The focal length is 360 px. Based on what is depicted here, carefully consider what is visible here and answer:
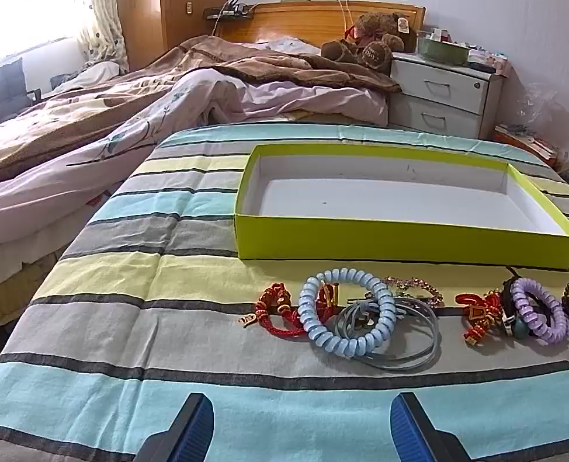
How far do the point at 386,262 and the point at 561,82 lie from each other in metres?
1.675

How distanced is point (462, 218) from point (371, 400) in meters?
0.209

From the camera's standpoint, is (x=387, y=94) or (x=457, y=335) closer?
(x=457, y=335)

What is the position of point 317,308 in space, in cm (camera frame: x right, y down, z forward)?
(1.8, 4.2, 18.9)

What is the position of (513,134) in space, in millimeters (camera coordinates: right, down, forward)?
(999, -490, 1337)

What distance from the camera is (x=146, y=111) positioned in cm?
74.8

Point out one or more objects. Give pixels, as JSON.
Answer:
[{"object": "red knotted cord bracelet", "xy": [272, 309]}, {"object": "pale blue coiled spiral band", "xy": [347, 315]}]

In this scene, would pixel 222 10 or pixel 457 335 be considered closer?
pixel 457 335

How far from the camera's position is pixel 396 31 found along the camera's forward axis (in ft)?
4.673

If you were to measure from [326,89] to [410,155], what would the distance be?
904mm

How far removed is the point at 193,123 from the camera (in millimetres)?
823

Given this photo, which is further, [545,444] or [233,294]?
[233,294]

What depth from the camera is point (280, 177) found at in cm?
35.9

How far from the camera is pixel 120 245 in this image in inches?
10.24

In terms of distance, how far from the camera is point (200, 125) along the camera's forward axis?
865 mm

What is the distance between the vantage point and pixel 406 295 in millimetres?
204

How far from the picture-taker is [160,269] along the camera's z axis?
0.236 meters

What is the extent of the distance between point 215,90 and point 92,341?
2.549 ft
